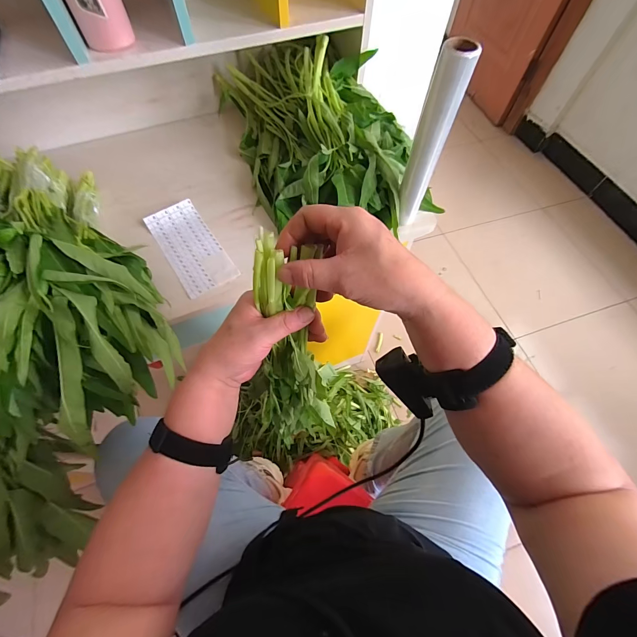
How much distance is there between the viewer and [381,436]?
2.706ft

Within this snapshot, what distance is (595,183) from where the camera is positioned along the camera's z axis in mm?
1717

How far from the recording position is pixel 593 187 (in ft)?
5.674

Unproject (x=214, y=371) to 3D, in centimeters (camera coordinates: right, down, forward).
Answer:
(-9.7, 4.9, 29.3)

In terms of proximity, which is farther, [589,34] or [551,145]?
[551,145]

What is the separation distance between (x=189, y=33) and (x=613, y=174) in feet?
7.177

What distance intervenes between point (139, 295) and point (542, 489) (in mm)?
474

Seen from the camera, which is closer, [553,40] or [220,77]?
[220,77]

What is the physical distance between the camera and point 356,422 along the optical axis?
1059 millimetres

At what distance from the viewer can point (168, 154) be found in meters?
0.674

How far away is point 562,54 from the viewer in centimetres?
155.7

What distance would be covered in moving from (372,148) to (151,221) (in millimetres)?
393

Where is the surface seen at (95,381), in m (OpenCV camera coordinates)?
(-0.285, 0.081, 0.403)

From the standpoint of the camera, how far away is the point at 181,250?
0.527m

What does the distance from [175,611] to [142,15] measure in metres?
0.818

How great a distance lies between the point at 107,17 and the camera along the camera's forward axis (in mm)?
428

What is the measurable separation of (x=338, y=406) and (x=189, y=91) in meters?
0.925

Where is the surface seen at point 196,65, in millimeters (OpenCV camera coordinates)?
(-241, -500, 622)

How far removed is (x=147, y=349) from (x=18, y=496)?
0.261 meters

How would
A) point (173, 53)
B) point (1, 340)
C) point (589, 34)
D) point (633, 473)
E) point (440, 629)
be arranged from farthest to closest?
point (633, 473), point (589, 34), point (173, 53), point (1, 340), point (440, 629)

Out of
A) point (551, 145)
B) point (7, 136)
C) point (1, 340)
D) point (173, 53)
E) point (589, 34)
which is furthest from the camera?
point (551, 145)

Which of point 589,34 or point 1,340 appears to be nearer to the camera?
point 1,340

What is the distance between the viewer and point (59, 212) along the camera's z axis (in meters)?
0.427
